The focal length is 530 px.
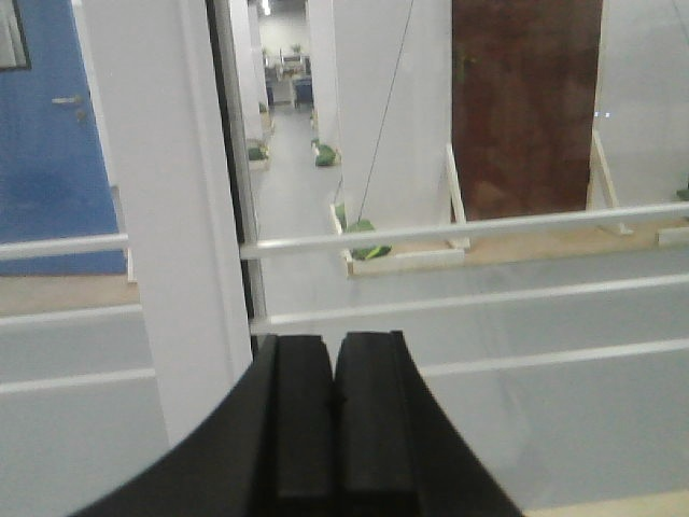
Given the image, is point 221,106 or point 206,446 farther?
point 221,106

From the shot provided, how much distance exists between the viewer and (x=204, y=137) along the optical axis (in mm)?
380

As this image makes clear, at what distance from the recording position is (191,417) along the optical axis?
1.445 ft

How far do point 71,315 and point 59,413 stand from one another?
10.4cm

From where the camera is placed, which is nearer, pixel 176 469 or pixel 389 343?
pixel 176 469

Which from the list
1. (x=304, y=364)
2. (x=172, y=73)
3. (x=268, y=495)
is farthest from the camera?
(x=172, y=73)

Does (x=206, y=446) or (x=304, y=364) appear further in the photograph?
(x=304, y=364)

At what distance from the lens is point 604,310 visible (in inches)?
17.75

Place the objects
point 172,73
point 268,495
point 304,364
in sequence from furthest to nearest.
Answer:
1. point 172,73
2. point 304,364
3. point 268,495

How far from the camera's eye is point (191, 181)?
386 millimetres

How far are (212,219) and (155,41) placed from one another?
0.454ft

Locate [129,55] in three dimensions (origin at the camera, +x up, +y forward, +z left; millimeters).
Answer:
(129, 388, 145)

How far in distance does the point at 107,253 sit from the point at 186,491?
42.4 cm

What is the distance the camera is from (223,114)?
403 mm

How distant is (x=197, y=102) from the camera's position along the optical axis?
37.4cm

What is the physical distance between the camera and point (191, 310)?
41.5 centimetres

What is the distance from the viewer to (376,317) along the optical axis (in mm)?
429

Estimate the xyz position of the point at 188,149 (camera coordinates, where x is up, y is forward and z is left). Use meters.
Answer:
(0.060, 0.380, 0.101)

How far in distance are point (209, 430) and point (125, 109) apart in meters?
0.331

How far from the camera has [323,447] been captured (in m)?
0.081

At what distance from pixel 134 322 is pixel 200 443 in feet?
1.297

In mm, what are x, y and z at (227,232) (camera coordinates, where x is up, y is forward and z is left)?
(2, 393, 76)

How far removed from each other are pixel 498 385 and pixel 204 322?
26.3 cm
